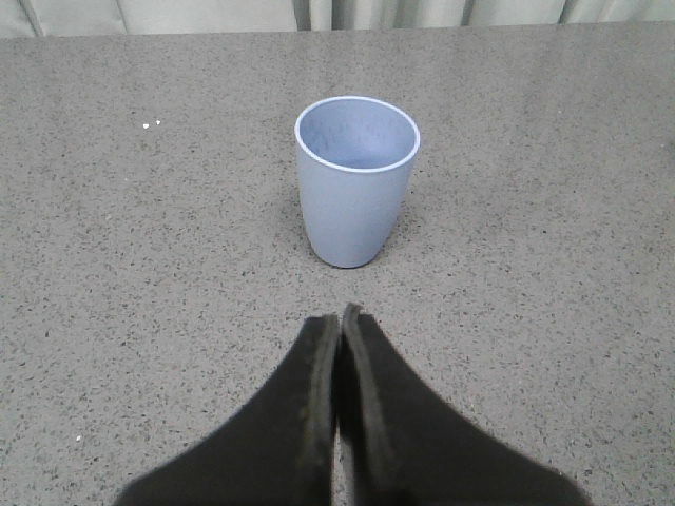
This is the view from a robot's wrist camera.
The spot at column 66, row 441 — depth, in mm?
Approx. 284 millimetres.

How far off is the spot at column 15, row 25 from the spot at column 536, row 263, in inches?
Approx. 23.0 inches.

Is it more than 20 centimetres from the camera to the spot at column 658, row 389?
Yes.

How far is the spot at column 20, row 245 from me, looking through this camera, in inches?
Approx. 14.8 inches.

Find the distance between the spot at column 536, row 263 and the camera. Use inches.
Approx. 15.6 inches.

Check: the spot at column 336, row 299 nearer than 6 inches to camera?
No.

